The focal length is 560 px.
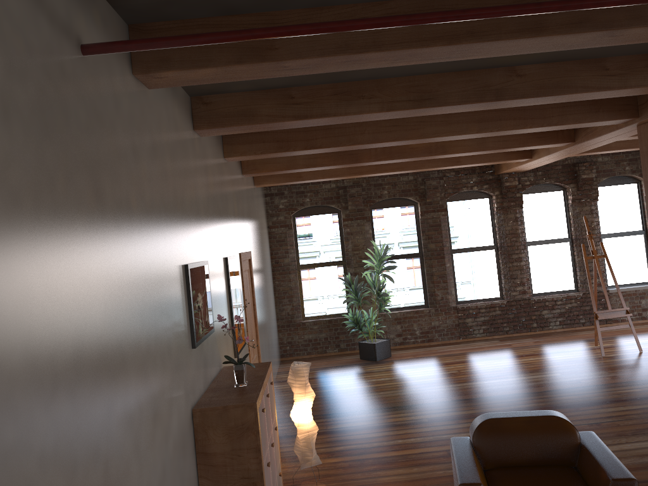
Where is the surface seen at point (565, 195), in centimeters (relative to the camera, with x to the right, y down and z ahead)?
(470, -41, 1092)

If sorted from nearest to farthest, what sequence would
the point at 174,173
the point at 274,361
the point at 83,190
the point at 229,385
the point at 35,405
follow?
the point at 35,405
the point at 83,190
the point at 174,173
the point at 229,385
the point at 274,361

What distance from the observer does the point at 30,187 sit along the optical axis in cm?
174

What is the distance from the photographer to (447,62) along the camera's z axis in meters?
4.18

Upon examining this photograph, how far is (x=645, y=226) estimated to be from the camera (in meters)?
10.9

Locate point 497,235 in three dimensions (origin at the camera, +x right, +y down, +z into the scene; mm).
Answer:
(3340, 347, 10819)

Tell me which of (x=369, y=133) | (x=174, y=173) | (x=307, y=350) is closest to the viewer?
(x=174, y=173)

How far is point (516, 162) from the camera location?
9.59m

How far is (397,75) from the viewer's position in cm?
438

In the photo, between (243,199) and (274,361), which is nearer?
(243,199)

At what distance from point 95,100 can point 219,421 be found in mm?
2095

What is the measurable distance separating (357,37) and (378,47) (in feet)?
0.41

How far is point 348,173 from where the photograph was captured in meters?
8.81

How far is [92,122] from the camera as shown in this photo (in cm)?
231

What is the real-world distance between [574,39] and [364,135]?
117 inches

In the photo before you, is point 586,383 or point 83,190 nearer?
point 83,190

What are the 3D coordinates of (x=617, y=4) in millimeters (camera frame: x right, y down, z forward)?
(1215, -878, 2317)

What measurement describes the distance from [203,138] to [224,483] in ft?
8.87

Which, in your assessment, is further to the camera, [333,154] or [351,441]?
[333,154]

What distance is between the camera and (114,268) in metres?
2.40

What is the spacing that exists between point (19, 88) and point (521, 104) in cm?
393

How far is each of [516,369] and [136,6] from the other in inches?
291

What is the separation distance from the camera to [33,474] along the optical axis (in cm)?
160
